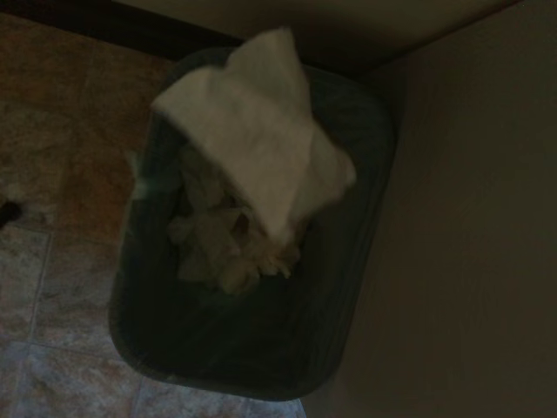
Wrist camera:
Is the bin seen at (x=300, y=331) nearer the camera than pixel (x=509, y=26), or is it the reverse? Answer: pixel (x=509, y=26)
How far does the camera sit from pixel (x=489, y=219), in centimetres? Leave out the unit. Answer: 39.4
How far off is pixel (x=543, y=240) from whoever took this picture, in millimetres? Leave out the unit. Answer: 337
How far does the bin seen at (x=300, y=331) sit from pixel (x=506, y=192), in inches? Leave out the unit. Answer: 14.4
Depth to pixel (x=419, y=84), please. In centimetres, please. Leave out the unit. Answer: 55.3
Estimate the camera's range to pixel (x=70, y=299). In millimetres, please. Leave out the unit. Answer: 929
